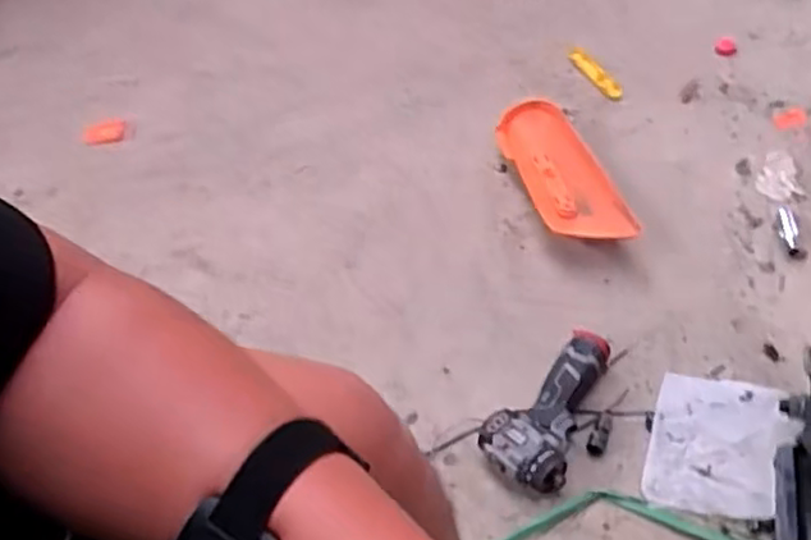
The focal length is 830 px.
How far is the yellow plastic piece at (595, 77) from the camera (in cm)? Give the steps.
Edges: (571, 50), (621, 99)
True size ≈ 11.5 cm
Size in pixels = √((621 − 571)² + (99 − 50)²) = 70 px
Distance from the camera = focal length × true size ÷ size in pixels = 830 × 11.5 ÷ 70 = 136.4 cm
